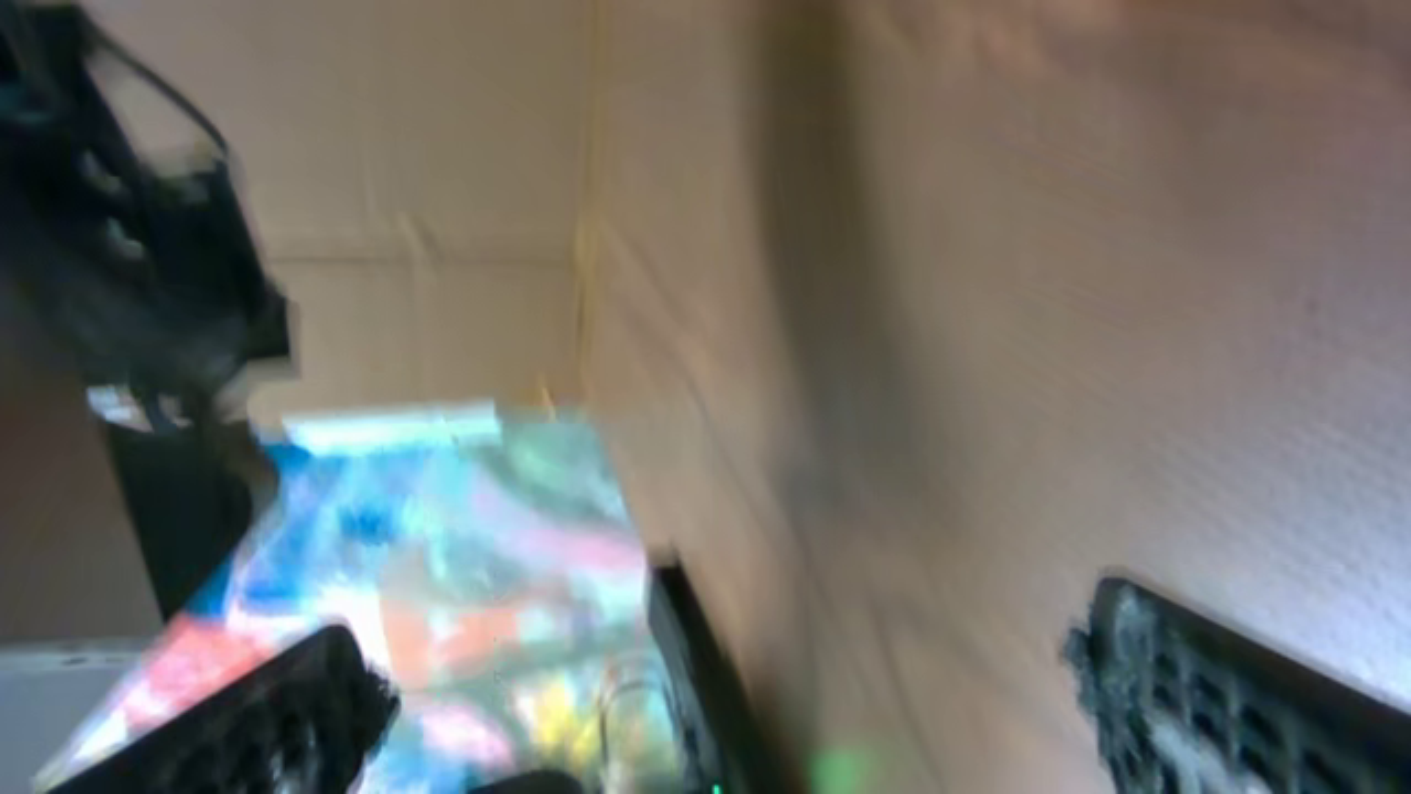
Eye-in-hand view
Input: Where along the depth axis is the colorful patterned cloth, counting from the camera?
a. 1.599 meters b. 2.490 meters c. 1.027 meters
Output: c
